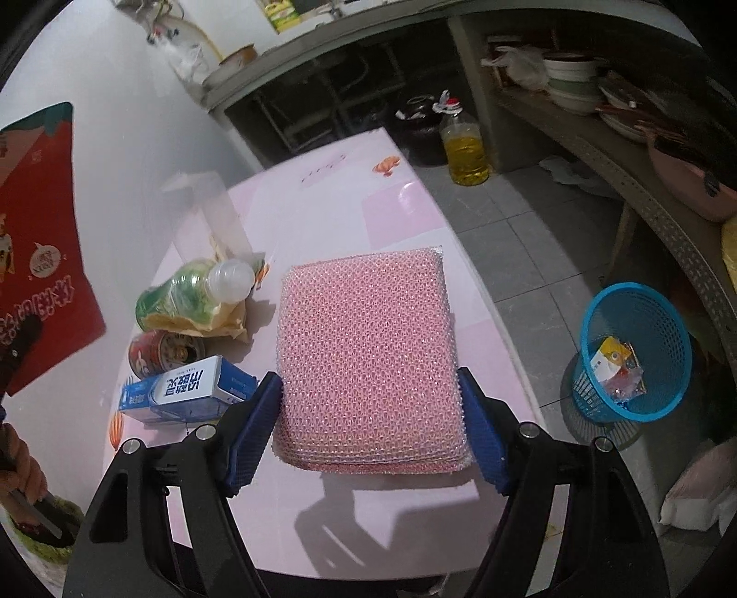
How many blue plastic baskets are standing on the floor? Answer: Just one
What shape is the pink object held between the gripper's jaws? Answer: It is roughly rectangular with rounded corners.
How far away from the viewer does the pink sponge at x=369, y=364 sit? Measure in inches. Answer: ~4.4 inches
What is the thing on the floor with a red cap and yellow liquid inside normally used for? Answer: Holding cooking oil
